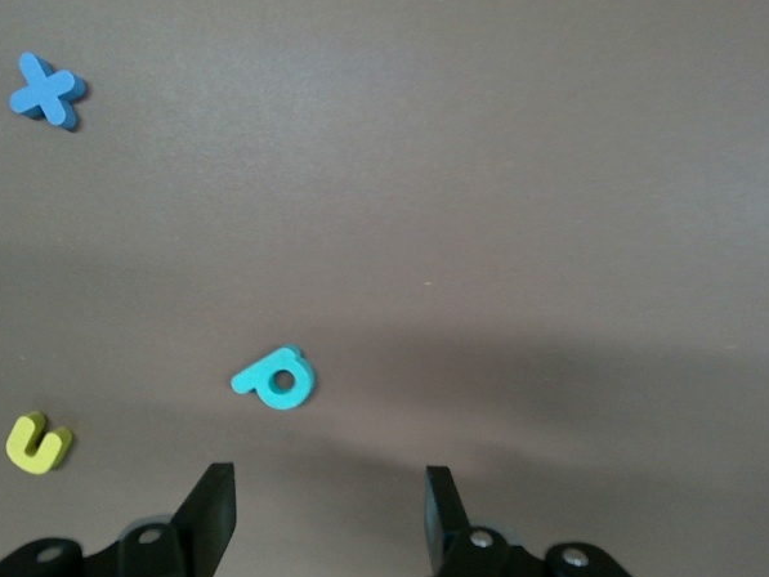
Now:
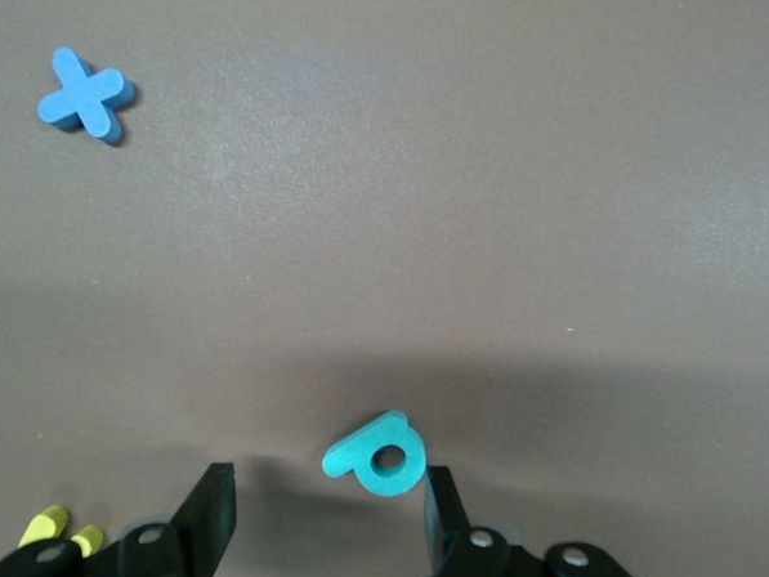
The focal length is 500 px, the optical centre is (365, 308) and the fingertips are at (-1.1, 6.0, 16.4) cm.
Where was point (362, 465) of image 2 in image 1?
[261, 385]
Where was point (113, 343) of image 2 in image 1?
[76, 287]
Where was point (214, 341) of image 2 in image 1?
[152, 287]
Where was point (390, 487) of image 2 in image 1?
[283, 402]
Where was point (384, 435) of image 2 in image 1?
[278, 362]
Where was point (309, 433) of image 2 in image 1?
[224, 361]
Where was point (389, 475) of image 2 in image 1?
[283, 393]
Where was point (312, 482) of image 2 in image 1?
[223, 397]
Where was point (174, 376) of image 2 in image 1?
[122, 314]
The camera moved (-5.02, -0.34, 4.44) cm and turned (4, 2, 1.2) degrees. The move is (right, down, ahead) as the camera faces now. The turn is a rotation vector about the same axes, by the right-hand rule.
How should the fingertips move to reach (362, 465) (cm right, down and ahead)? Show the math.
Same point in image 1: (261, 385)
Lens distortion: small
Without the rotation = (261, 385) rotated by (-4, -2, -1.2) degrees = (243, 424)
Shift in x = 243 − 362 = -119 px
Pixels from centre = 243 − 365 = -122 px
Depth = (focal length × move right − pixels from centre × move ahead) / shift = (500 × (-5.02) − (-122) × 4.44) / (-119) = (-2510 − (-541.68)) / (-119) = -1968.32 / (-119) = 16.5 cm
Right of the camera = (x − centre x) × depth / focal length = (362 − 365) × 16.5 / 500 = -0.1 cm
Down from the camera = (y − centre y) × depth / focal length = (465 − 308) × 16.5 / 500 = 5.2 cm
Offset = (right, down, depth) − fingertips = (-0.1, 5.2, 16.5) − (-1.1, 6.0, 16.4) = (1.0, -0.8, 0.1) cm
Between the fingers? yes
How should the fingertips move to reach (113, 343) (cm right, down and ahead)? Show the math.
Same point in image 1: (76, 287)
Lens distortion: small
Without the rotation = (76, 287) rotated by (-4, -2, -1.2) degrees = (52, 328)
Shift in x = 52 − 113 = -61 px
Pixels from centre = 52 − 365 = -313 px
Depth = (focal length × move right − pixels from centre × move ahead) / shift = (500 × (-5.02) − (-313) × 4.44) / (-61) = (-2510 − (-1389.72)) / (-61) = -1120.28 / (-61) = 18.4 cm
Right of the camera = (x − centre x) × depth / focal length = (113 − 365) × 18.4 / 500 = -9.3 cm
Down from the camera = (y − centre y) × depth / focal length = (343 − 308) × 18.4 / 500 = 1.3 cm
Offset = (right, down, depth) − fingertips = (-9.3, 1.3, 18.4) − (-1.1, 6.0, 16.4) = (-8.2, -4.7, 2.0) cm
Between the fingers? no
